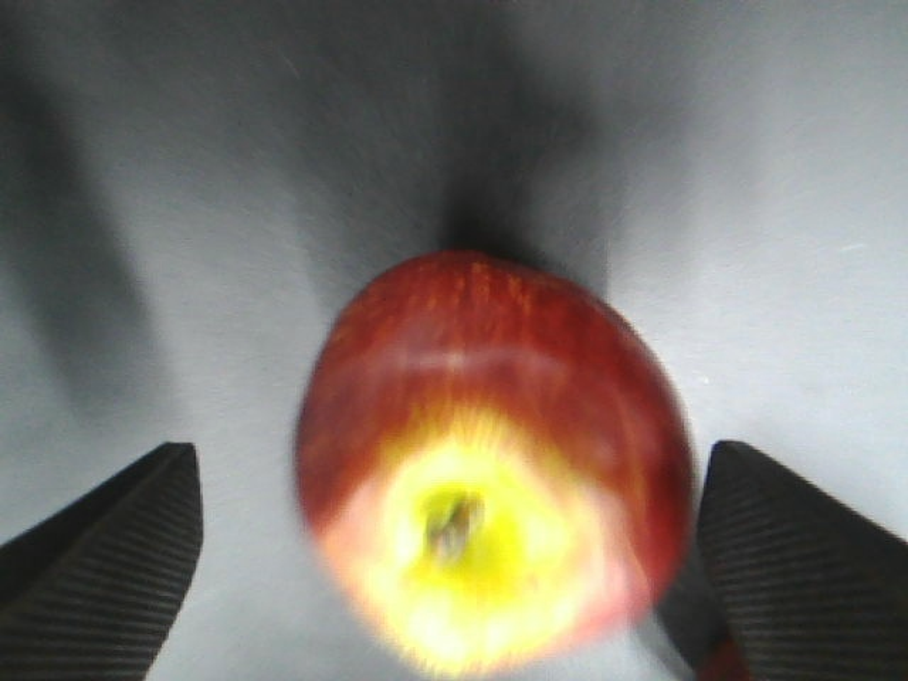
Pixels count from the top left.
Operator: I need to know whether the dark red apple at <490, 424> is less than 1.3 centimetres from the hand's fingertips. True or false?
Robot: false
